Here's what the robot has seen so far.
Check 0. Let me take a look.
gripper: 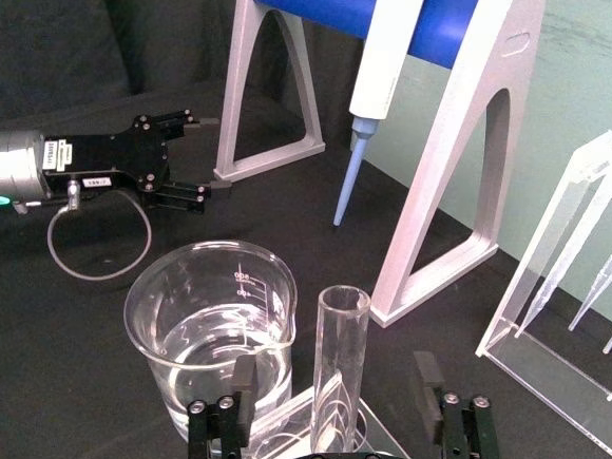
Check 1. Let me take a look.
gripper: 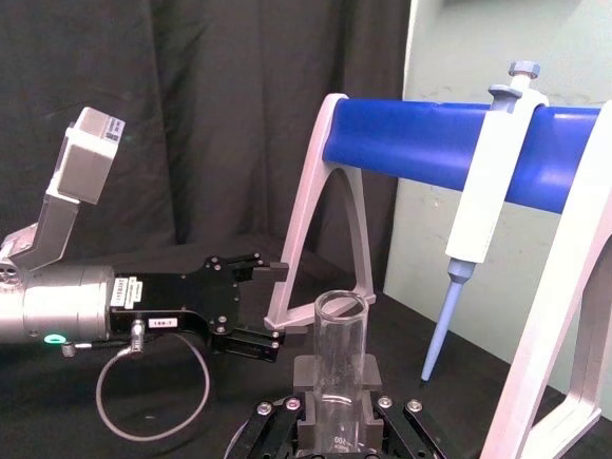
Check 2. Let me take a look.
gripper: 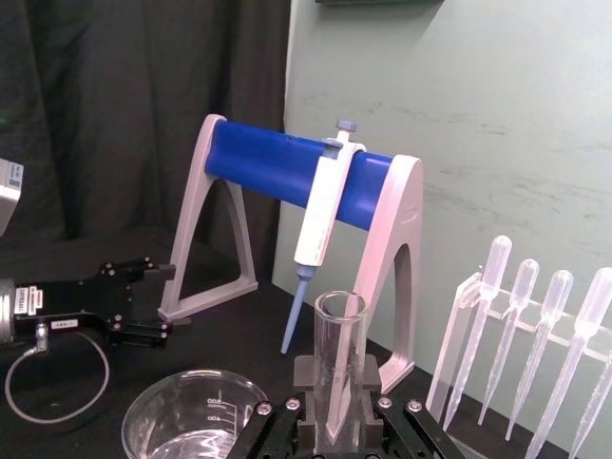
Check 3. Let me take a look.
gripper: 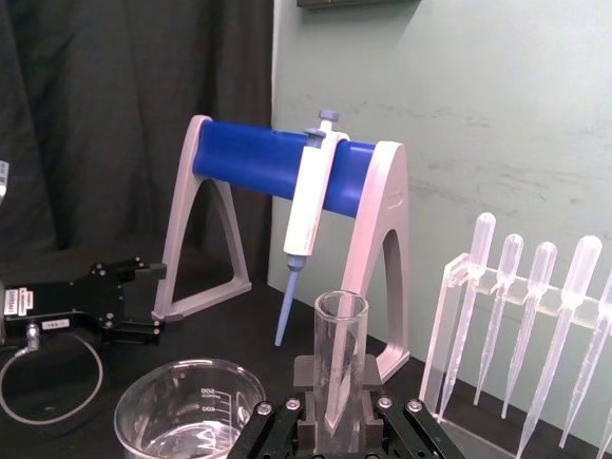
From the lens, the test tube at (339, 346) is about thirteen centimetres away.
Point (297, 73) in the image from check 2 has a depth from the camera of ninety-six centimetres.
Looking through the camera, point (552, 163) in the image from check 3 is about sixty-four centimetres away.
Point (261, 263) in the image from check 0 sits twenty-seven centimetres from the camera.
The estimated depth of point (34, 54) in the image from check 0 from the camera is sixty-six centimetres.
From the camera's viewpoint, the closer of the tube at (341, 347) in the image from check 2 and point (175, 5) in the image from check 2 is the tube at (341, 347) in the image from check 2.
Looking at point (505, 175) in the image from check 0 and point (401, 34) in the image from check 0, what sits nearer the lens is point (401, 34) in the image from check 0.
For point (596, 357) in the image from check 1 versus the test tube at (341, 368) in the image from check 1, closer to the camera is the test tube at (341, 368) in the image from check 1.
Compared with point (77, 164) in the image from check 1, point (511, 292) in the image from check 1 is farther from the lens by fifty-five centimetres.
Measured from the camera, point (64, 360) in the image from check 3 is forty-eight centimetres away.
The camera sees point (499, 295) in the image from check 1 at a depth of eighty centimetres.
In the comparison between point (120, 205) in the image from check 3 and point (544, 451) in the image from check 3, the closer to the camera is point (544, 451) in the image from check 3.
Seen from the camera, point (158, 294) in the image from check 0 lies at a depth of twenty-six centimetres.
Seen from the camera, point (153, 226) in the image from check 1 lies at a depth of seventy-six centimetres.
